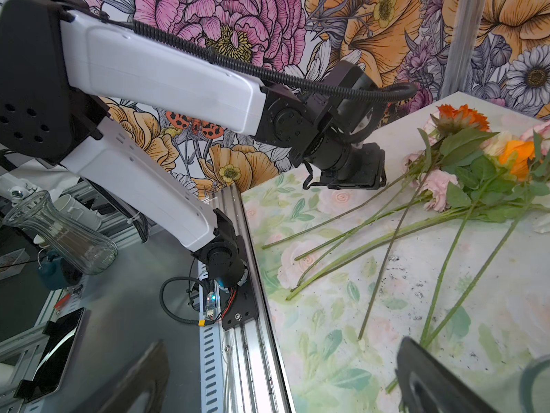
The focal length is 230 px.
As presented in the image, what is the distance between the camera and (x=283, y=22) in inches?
20.76

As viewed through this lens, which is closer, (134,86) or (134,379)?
(134,379)

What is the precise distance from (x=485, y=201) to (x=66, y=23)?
586 mm

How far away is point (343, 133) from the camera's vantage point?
1.094 feet

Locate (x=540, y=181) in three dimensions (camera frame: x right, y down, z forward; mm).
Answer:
(430, -38, 361)

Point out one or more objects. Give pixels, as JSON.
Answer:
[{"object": "glass jar", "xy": [62, 232]}]

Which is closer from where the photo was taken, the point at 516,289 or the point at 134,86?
the point at 134,86

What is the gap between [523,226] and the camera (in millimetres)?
376

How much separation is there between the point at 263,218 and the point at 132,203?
12.94 inches

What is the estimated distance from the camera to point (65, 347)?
50.6 cm

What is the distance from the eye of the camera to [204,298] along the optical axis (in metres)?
0.482

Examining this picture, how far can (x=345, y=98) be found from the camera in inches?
10.94

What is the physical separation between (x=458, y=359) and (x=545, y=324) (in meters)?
0.122

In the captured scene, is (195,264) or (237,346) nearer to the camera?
(237,346)

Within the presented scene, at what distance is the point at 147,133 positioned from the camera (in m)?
0.589

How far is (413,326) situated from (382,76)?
605 millimetres

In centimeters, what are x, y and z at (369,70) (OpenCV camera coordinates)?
(25.7, -34.2, 63.2)

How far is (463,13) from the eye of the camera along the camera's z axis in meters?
0.601
